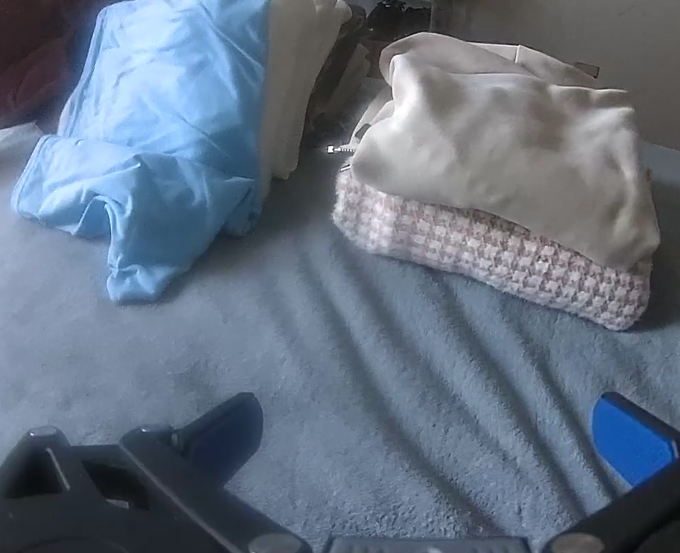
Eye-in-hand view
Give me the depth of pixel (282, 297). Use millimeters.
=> Roughly 412 mm
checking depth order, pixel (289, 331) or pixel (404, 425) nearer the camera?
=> Pixel (404, 425)
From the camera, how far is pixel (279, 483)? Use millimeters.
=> Roughly 302 mm
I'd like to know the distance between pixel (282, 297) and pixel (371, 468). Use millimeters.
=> Roughly 161 mm
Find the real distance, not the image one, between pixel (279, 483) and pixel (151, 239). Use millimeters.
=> Roughly 231 mm
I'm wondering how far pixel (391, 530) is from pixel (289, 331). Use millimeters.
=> Roughly 168 mm
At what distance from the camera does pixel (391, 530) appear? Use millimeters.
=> Roughly 277 mm
